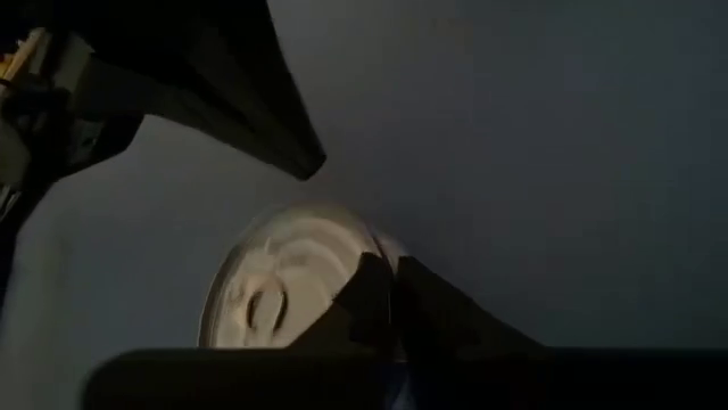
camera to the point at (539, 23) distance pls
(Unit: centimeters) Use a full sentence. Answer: The estimated depth of the point at (539, 23) from the camera is 13.4 cm.
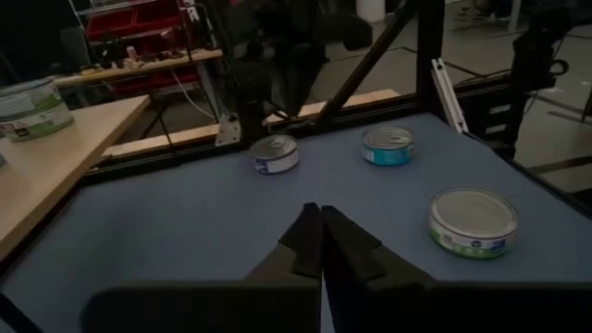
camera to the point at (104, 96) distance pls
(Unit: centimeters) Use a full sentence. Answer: The estimated depth of the point at (104, 96) from the camera is 319.2 cm.
